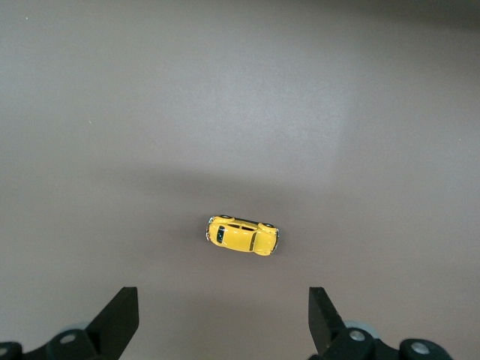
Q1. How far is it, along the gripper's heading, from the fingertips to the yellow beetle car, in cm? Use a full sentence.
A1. Moving straight along its axis, the tool tip reaches the level of the yellow beetle car after 26.0 centimetres.

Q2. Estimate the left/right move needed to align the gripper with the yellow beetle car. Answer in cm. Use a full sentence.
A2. The off-center distance of the yellow beetle car from the gripper centerline is 0.9 centimetres right.

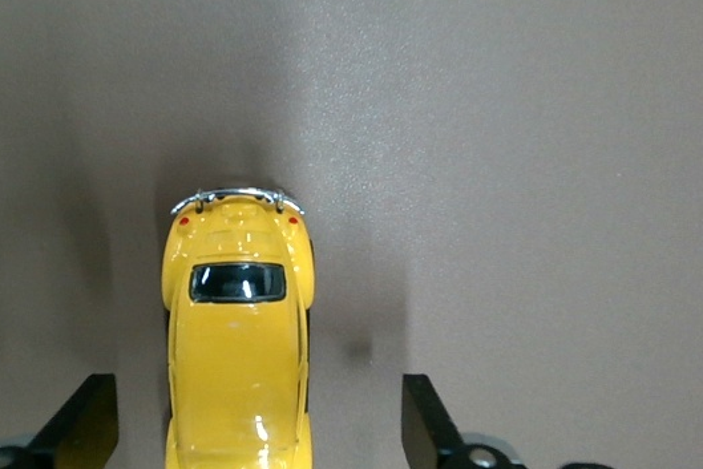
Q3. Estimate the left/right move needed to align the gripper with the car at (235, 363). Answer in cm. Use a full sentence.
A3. The off-center distance of the car at (235, 363) from the gripper centerline is 0.5 centimetres left.

